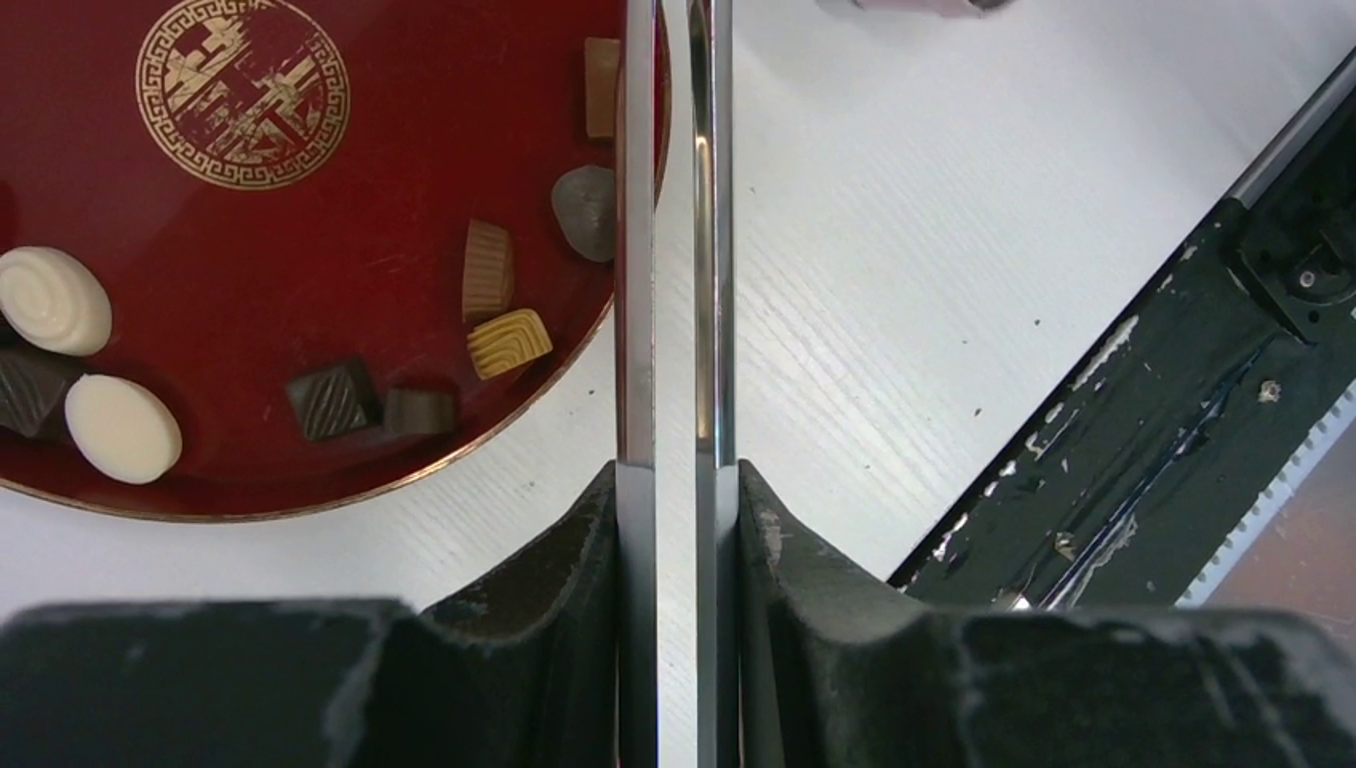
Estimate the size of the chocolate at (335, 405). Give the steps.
True span ≈ 2.4 cm
Endpoints: (323, 368), (345, 433)
Span in the image = sqrt((345 - 323)^2 + (433 - 368)^2) = 69 px
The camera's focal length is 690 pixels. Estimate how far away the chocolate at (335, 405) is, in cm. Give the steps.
Depth = focal length * true span / span in the image = 690 * 2.4 / 69 = 24.0 cm
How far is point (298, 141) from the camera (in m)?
0.250
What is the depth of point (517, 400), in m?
0.249
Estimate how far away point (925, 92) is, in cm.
29.7
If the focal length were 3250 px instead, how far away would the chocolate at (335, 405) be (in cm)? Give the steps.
Depth = focal length * true span / span in the image = 3250 * 2.4 / 69 = 113.0 cm
